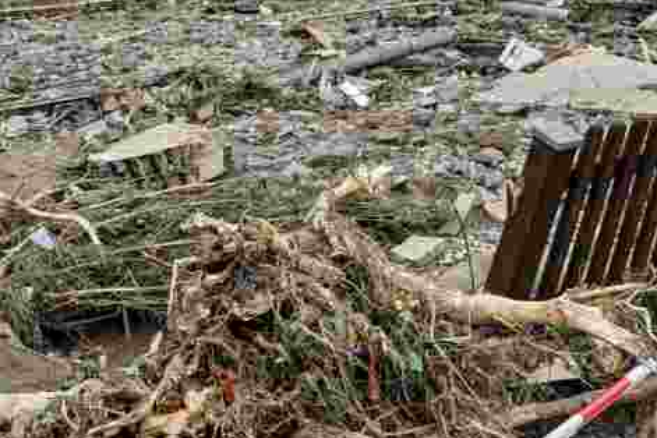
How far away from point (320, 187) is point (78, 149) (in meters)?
3.15

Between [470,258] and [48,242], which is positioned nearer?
[470,258]

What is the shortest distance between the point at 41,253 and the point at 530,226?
337 cm

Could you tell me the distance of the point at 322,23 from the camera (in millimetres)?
19187

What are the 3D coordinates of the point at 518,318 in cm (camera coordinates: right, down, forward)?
(74, 38, 402)

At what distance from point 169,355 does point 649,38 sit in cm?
1513

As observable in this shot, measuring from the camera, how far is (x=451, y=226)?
22.8 ft

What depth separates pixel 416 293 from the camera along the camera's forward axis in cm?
376

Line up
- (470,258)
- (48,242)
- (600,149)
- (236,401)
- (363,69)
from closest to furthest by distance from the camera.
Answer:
(236,401) < (600,149) < (470,258) < (48,242) < (363,69)

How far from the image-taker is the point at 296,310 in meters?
3.32

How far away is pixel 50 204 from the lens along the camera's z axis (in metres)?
7.47

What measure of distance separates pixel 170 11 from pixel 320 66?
36.4 feet

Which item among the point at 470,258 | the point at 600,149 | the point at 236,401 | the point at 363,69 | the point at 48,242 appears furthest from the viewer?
the point at 363,69

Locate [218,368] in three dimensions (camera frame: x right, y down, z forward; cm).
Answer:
(-36, 48, 328)

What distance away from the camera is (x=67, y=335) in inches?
234

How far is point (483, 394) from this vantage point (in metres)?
3.65

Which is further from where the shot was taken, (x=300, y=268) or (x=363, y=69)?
(x=363, y=69)

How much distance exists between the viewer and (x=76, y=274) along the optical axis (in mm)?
6094

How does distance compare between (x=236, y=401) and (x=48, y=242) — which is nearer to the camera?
(x=236, y=401)

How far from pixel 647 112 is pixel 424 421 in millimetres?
8281

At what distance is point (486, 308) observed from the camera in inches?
158

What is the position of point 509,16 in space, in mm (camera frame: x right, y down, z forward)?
(3428, -3844, 18902)

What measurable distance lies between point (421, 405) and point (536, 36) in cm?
1409
